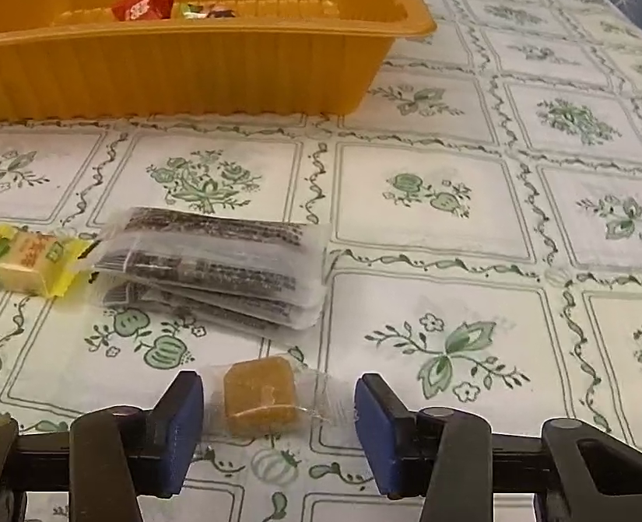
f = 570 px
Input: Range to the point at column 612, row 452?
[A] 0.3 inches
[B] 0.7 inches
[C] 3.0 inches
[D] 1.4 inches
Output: [C] 3.0 inches
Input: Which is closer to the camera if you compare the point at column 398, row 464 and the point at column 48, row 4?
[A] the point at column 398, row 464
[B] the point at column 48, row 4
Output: [A] the point at column 398, row 464
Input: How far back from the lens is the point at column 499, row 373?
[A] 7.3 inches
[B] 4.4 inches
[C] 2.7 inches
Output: [A] 7.3 inches
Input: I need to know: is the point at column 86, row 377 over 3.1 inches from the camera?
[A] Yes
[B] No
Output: [A] Yes
